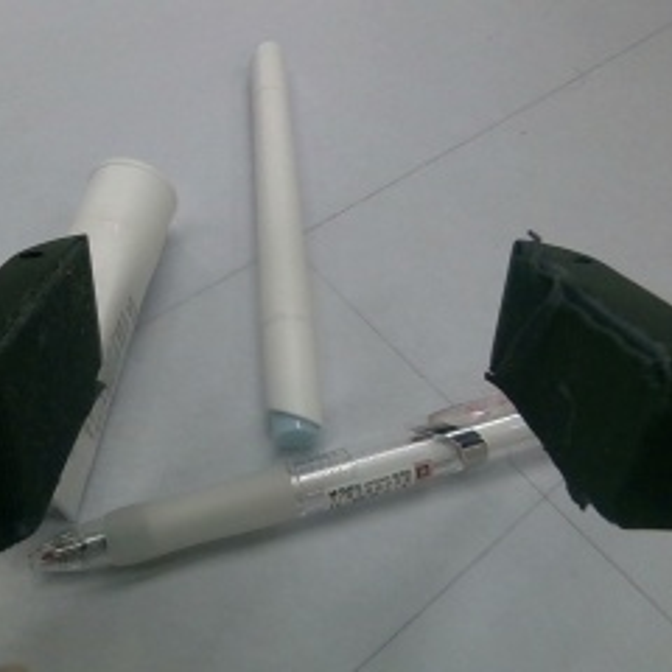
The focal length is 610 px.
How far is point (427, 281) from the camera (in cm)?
16.7
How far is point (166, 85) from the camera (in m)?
0.215
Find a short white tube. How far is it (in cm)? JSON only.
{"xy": [127, 205], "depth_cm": 15.1}
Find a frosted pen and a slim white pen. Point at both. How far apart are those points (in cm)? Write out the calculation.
Frosted pen: pixel (289, 323), depth ≈ 14.6 cm
Slim white pen: pixel (320, 483), depth ≈ 12.7 cm
Gap in the image plane ≈ 3.4 cm
Depth gap = 14.6 − 12.7 = 1.9 cm
Total distance = √(gap in the image plane² + depth gap²) = √(3.4² + 1.9²) = 3.9 cm
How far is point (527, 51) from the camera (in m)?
0.228
